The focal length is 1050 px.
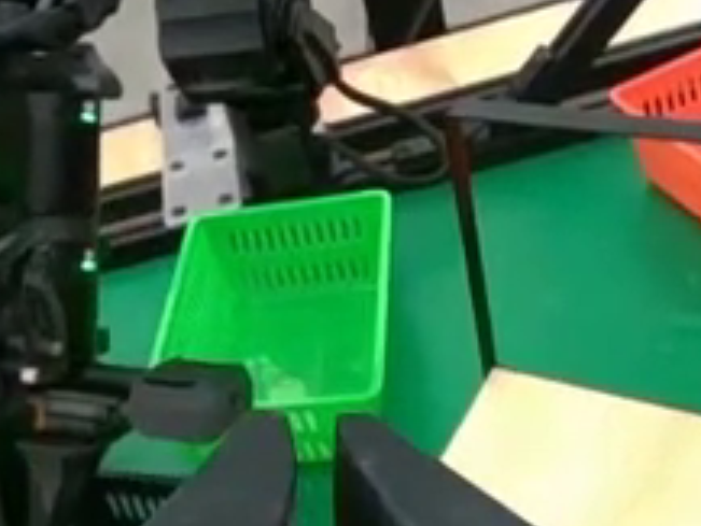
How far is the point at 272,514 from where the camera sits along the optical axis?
0.263 ft

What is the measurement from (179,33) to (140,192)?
15.0 cm

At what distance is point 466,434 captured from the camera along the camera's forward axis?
0.452 metres

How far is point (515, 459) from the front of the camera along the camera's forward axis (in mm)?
436

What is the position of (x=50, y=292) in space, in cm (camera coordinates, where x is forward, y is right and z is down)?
(35.4, -10.5, 1.0)

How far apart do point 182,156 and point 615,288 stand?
11.69 inches

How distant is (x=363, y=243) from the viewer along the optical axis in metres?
0.583

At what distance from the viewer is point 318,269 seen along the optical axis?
0.592 metres

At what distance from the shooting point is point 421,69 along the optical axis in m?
0.770

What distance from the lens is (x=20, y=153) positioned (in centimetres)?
34.4

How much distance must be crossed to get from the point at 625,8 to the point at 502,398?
0.277 meters

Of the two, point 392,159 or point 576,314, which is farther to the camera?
point 392,159

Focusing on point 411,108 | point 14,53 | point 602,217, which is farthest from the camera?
point 411,108

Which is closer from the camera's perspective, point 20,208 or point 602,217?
point 20,208

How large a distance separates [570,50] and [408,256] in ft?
0.511

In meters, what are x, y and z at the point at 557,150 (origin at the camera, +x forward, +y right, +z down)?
(0.659, 0.122, -0.068)

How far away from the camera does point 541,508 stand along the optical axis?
1.367 ft

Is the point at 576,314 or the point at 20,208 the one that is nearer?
the point at 20,208

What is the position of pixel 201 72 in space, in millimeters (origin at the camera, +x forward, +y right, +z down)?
(603, -87, -110)

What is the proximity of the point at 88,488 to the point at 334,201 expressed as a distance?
0.702 ft

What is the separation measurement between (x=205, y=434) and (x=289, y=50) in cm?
29.3

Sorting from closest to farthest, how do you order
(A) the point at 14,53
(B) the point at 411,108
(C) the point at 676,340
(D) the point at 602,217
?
(A) the point at 14,53
(C) the point at 676,340
(D) the point at 602,217
(B) the point at 411,108

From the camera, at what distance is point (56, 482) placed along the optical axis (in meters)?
0.398
